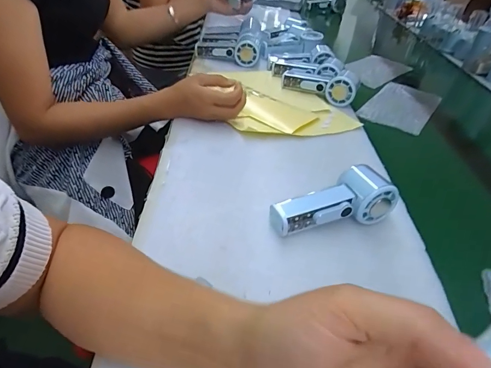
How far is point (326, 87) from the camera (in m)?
0.713
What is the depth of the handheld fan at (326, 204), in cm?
42.6
